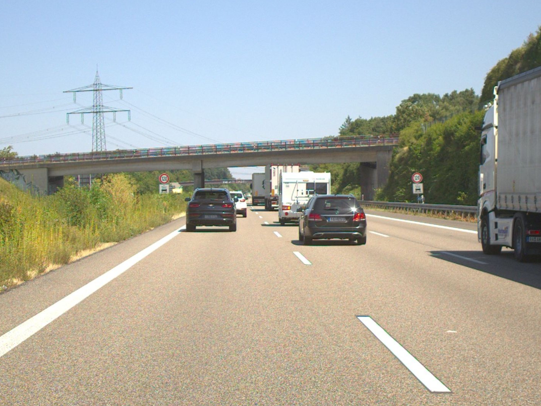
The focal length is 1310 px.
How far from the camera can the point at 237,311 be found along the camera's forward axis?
54.0 feet

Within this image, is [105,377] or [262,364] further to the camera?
[262,364]

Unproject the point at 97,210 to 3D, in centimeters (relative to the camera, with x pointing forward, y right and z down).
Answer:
(4133, -550, 22)

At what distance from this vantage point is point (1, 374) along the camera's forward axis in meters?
10.7

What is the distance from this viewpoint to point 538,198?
90.7ft

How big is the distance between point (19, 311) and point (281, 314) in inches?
130

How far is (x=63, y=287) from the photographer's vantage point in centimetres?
2045

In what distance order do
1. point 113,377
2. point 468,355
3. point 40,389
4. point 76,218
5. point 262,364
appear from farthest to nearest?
point 76,218 > point 468,355 > point 262,364 > point 113,377 > point 40,389

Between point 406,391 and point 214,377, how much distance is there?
1.61 m

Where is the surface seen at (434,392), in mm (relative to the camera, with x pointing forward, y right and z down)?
(9990, 1248, 1438)

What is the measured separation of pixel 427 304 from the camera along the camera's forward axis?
1756 centimetres

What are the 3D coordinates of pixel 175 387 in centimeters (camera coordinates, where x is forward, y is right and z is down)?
(1019, -74, 143)

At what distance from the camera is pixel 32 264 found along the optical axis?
2275 centimetres

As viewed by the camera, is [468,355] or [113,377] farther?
[468,355]

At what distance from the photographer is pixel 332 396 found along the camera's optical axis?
9.73 metres

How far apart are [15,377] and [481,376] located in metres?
3.84

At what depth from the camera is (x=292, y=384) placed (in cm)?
1032

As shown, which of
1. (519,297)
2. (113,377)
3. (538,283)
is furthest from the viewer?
(538,283)

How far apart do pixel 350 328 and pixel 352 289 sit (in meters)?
5.84

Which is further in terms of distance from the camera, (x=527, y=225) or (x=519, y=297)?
(x=527, y=225)

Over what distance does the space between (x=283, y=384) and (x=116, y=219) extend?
32.6 meters

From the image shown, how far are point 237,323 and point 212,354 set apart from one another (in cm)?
285

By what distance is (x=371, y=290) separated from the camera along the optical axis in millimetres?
20200
